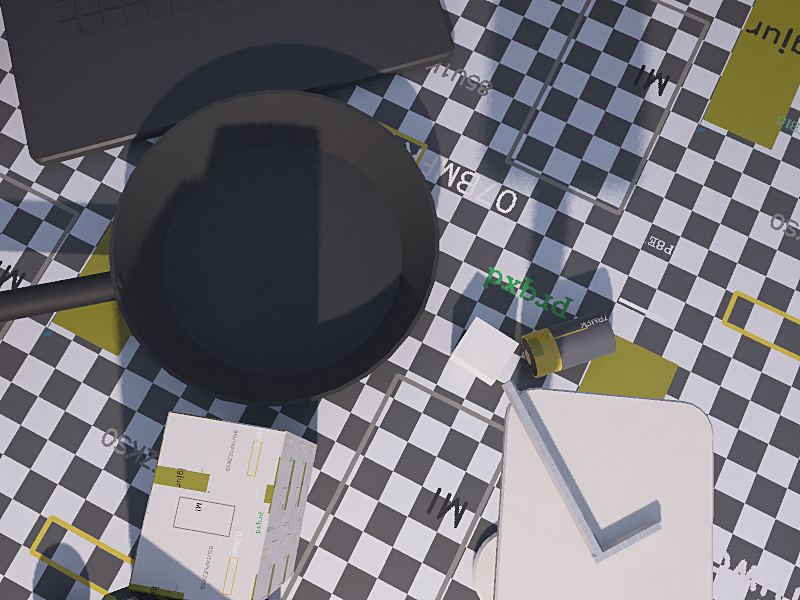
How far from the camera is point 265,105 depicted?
612 mm

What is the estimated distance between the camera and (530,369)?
598mm

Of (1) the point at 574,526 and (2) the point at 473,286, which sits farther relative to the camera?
(2) the point at 473,286

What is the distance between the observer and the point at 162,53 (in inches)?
25.55

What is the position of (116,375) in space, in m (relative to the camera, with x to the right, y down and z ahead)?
(-0.214, 0.057, 0.602)

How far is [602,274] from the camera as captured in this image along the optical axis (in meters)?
0.619

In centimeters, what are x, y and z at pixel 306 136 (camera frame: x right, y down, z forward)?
(-7.4, -13.0, 63.2)

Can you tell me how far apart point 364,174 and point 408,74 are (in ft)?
0.316

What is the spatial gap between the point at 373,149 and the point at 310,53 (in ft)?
0.346

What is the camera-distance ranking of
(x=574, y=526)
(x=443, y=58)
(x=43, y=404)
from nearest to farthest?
(x=574, y=526) → (x=43, y=404) → (x=443, y=58)

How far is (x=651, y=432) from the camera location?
344 millimetres

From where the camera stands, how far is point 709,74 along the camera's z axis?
0.657 metres

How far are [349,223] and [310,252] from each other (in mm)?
38

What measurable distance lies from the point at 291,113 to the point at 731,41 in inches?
14.56

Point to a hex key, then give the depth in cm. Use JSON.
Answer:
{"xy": [567, 492], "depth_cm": 33.4}

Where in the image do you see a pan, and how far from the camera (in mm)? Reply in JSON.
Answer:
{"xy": [265, 250], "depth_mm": 620}

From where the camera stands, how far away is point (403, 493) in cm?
58.3

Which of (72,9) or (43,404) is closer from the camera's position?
(43,404)

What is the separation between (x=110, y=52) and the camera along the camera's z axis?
64.9 centimetres
